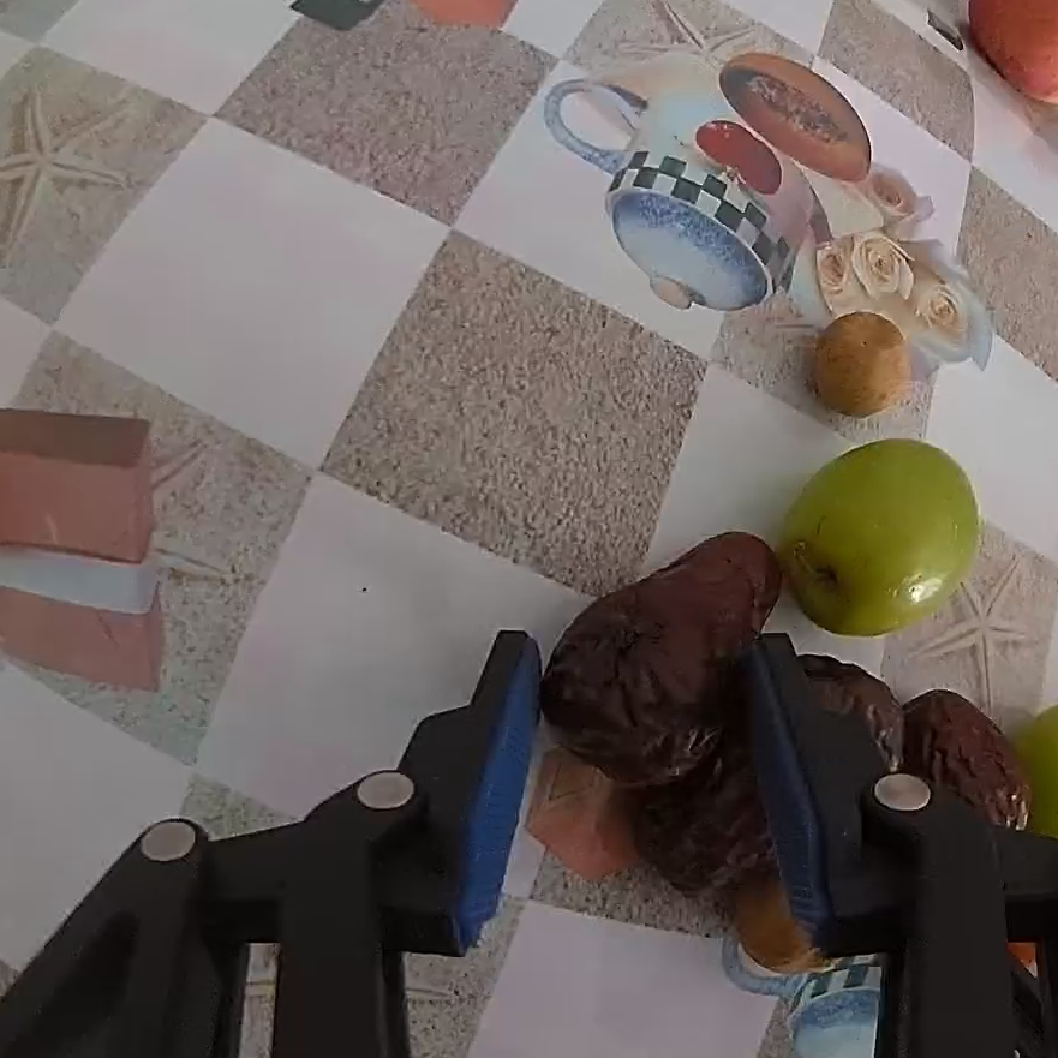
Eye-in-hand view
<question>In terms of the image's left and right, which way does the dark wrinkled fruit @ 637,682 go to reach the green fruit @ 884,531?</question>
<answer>right</answer>
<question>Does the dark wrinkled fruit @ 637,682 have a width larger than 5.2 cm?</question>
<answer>No.</answer>
